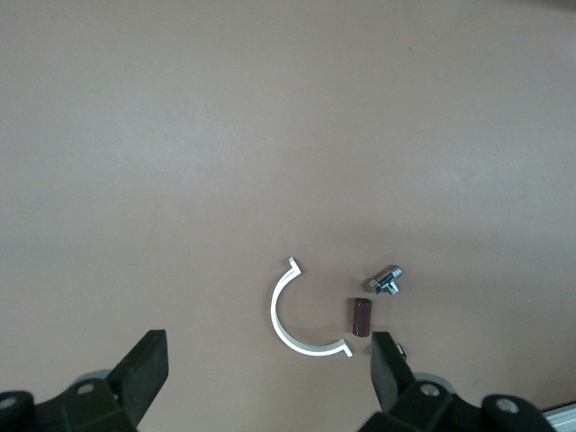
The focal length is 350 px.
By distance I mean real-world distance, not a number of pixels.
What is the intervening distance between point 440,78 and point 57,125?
25.56 inches

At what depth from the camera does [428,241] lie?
0.608 meters

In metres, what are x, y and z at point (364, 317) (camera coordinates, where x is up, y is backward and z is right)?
(-0.167, -0.596, 0.125)

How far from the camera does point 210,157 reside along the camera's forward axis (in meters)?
0.590

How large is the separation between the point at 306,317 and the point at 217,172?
29.7 centimetres

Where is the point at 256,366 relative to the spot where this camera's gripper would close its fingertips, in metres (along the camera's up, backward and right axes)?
(-0.203, -0.463, -0.053)

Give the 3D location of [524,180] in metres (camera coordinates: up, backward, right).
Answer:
(0.068, -0.599, 0.404)

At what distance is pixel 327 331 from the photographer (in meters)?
0.622

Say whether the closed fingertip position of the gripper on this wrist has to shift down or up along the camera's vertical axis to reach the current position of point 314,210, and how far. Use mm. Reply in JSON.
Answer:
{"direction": "up", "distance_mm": 79}

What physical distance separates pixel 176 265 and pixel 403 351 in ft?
1.422

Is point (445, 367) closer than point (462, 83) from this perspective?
No

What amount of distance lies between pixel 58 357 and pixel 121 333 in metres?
0.125

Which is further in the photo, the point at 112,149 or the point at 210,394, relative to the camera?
the point at 210,394

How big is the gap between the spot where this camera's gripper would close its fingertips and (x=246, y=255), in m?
0.448

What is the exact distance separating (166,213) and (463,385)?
620 mm

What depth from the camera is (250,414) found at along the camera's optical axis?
0.637 meters

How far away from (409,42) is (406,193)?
24.9cm

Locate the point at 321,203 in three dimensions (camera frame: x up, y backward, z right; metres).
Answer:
(0.027, -0.600, 0.053)

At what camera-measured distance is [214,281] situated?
612mm

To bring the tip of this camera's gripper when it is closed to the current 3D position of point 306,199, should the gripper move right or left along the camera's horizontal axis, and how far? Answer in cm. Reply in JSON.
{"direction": "right", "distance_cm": 3.7}

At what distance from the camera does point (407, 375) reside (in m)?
0.115

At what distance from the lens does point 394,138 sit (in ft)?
1.934

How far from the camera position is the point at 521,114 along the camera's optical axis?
1.929 ft

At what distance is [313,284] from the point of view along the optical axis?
614 millimetres
